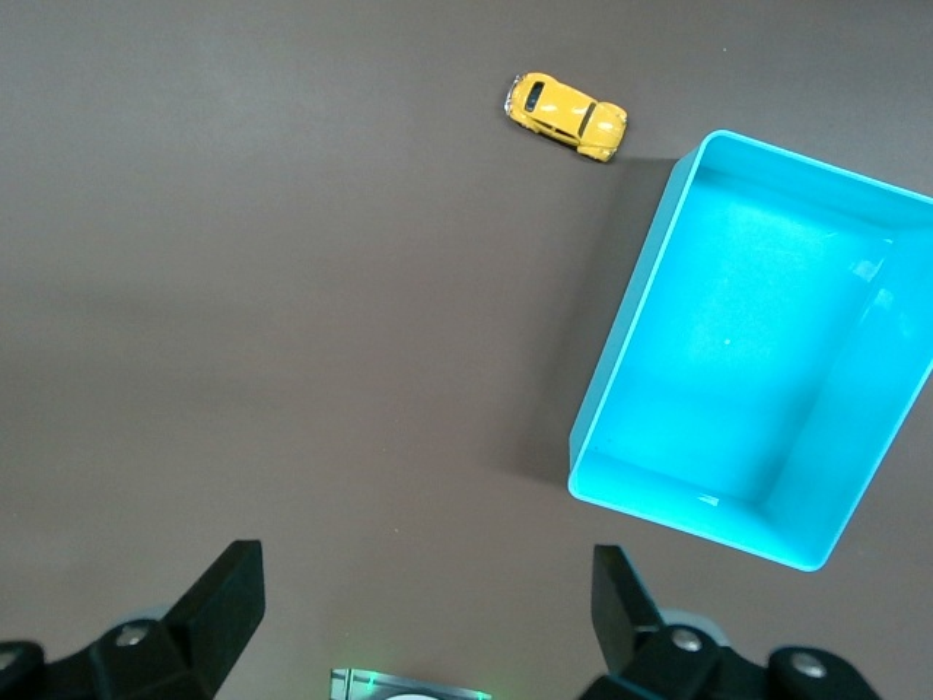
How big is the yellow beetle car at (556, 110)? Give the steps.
True span ≈ 11.1 cm
Edges: (509, 90), (621, 139)
Apparent span = √((621 - 509)² + (139 - 90)²) = 122 px
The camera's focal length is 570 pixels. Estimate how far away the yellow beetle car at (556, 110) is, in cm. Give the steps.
Distance from the camera = focal length · true span / apparent span = 570 · 11.1 / 122 = 51.9 cm
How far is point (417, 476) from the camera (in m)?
0.615
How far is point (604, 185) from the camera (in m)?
0.533
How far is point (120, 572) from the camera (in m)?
0.672
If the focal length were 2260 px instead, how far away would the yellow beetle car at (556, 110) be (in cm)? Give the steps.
Distance from the camera = focal length · true span / apparent span = 2260 · 11.1 / 122 = 205.6 cm
